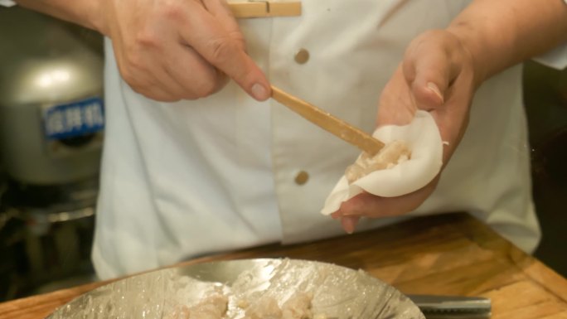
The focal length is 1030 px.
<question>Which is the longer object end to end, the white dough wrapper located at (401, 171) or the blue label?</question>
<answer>white dough wrapper</answer>
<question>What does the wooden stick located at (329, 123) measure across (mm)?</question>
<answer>12</answer>
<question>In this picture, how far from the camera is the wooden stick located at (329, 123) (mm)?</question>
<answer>782</answer>
